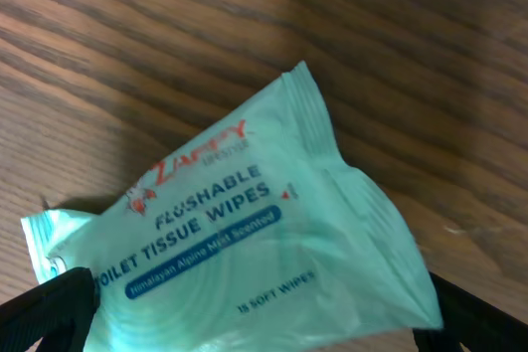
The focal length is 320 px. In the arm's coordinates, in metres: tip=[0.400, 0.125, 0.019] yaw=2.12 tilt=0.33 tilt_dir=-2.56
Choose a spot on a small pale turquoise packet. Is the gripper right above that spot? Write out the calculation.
Small pale turquoise packet: at (250, 254)
Going straight down, the gripper lands at: (247, 287)
Error right in the image ≈ 0.000 m
Error up in the image ≈ 0.014 m
Image right, in the arm's axes = (cos(yaw), sin(yaw)) = (cos(2.12), sin(2.12)) = (-0.522, 0.853)
Image up, in the arm's axes = (-sin(yaw), cos(yaw)) = (-0.853, -0.522)
Move = error right × image right + error up × image up = 0.000 × (-0.522, 0.853) + 0.014 × (-0.853, -0.522) = (-0.012, -0.007) m
Goal = tip + move = (0.400, 0.125) + (-0.012, -0.007) = (0.388, 0.118) m
Distance to move = √((-0.012)² + (-0.007)²) = 0.014 m
Lined up (within 0.02 m)? 0.014 < 0.02, so yes
